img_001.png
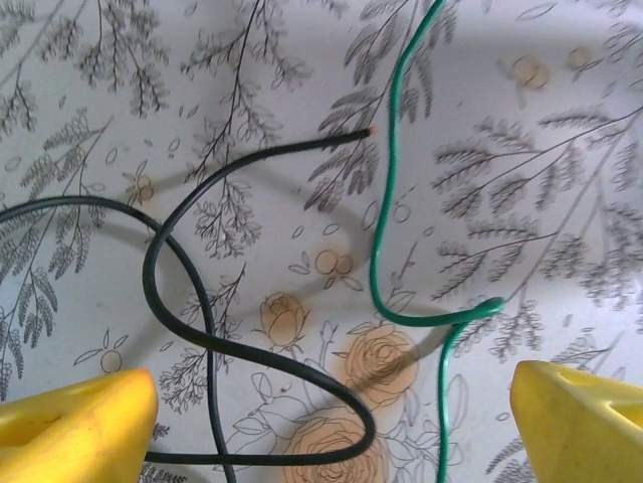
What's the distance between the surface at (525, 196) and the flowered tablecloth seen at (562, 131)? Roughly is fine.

~0.03 m

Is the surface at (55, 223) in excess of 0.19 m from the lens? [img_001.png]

no

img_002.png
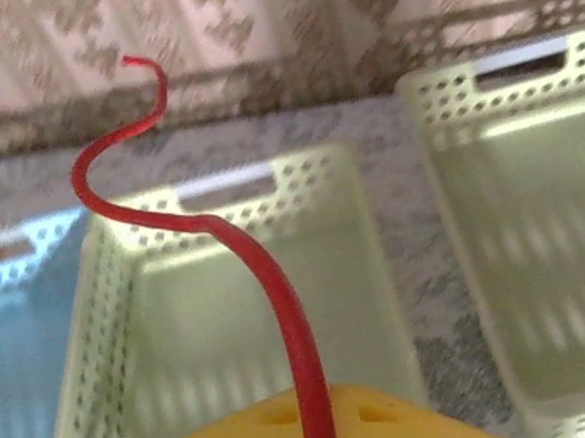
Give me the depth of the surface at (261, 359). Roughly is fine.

I'd estimate 0.45 m.

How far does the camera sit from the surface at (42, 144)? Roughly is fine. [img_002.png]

Roughly 0.71 m.

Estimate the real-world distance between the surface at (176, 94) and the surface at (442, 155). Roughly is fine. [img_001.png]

That's roughly 0.10 m.

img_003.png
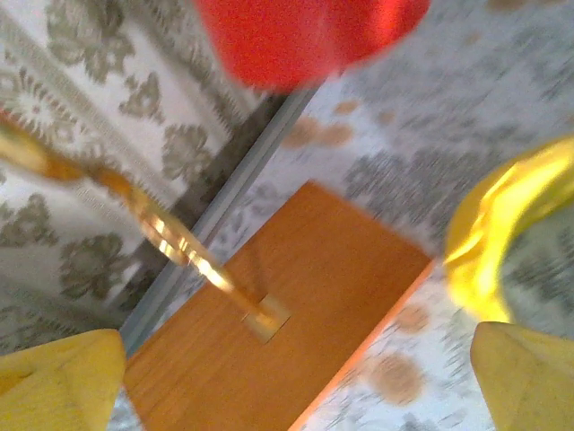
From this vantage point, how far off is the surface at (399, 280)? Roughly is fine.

About 0.23 m from the camera.

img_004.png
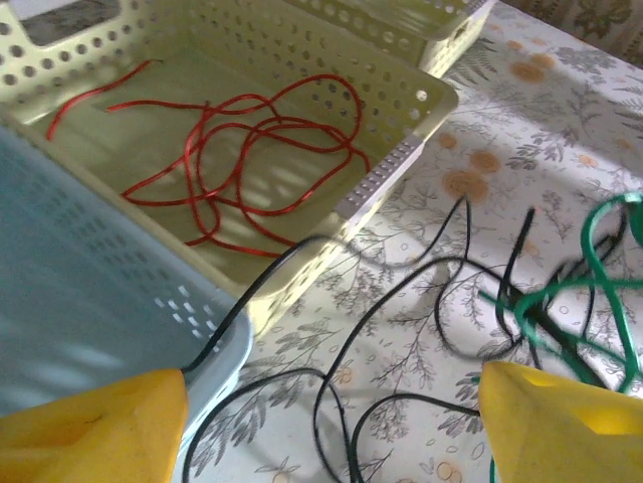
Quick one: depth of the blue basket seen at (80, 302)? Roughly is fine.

About 0.24 m.

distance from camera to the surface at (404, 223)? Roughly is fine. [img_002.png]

0.50 m, roughly.

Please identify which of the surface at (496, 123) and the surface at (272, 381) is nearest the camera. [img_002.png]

The surface at (272, 381) is in front.

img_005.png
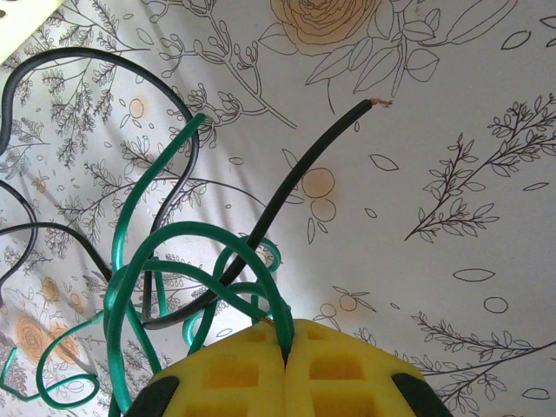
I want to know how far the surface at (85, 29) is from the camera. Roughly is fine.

I'd say 0.16 m.

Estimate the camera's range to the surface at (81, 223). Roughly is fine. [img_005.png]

Roughly 0.19 m.

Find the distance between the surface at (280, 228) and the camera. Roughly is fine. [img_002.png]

Looks like 0.51 m.

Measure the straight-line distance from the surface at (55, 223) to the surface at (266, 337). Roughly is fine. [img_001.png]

I get 0.09 m.

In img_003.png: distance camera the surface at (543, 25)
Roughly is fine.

The camera is 0.34 m from the surface at (543, 25).

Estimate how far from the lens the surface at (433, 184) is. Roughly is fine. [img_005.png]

Approximately 0.11 m.

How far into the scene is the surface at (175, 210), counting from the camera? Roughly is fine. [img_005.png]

Depth: 0.16 m.

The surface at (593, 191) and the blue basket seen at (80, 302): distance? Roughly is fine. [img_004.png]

roughly 0.41 m

